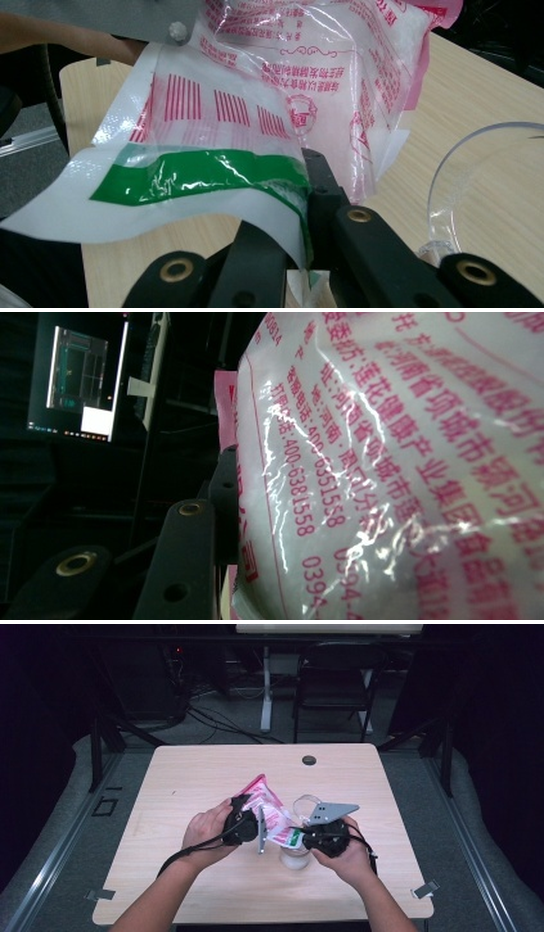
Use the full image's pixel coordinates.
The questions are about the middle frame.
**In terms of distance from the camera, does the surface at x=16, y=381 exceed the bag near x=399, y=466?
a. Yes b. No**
a. Yes

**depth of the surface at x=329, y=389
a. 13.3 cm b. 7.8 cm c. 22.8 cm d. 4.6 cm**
b. 7.8 cm

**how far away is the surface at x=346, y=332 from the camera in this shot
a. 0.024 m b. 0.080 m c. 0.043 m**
b. 0.080 m

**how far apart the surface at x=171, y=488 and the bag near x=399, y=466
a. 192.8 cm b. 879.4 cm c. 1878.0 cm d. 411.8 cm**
a. 192.8 cm

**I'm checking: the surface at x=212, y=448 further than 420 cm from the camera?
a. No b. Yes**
a. No

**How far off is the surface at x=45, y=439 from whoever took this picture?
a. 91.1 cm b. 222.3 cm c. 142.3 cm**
c. 142.3 cm

